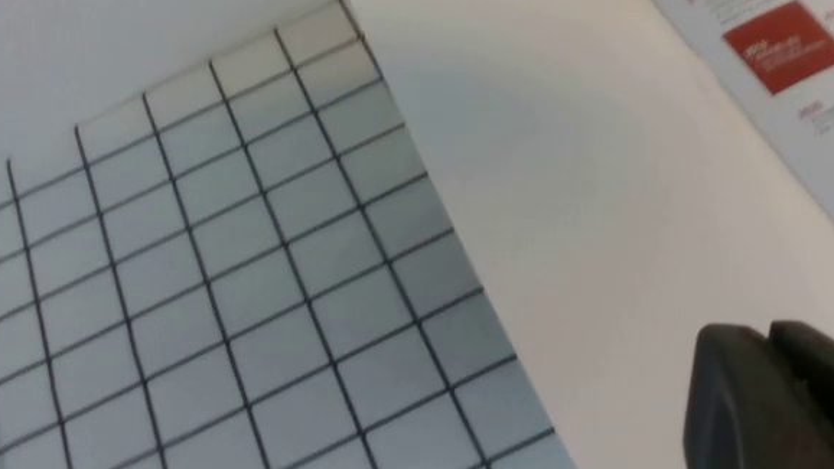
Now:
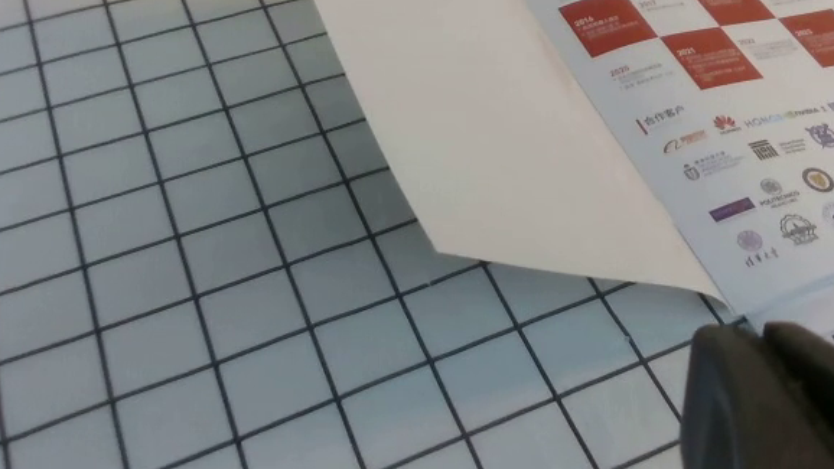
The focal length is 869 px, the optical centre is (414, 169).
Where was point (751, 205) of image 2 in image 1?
out of view
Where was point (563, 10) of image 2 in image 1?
[728, 37]
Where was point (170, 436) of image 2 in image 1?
out of view
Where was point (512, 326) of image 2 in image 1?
hidden
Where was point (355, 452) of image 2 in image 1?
out of view
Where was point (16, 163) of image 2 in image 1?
[164, 297]
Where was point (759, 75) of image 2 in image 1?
out of view
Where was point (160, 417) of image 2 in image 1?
out of view
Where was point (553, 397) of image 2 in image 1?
out of view
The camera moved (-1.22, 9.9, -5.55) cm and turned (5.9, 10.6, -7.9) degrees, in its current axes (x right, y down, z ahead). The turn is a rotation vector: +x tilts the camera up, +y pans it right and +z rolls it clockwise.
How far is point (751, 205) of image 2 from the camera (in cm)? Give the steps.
In image 1: out of view, so can't triangulate
Depth ≈ 47.8 cm
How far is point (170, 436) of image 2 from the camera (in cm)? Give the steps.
In image 1: out of view, so can't triangulate
Depth ≈ 41.0 cm
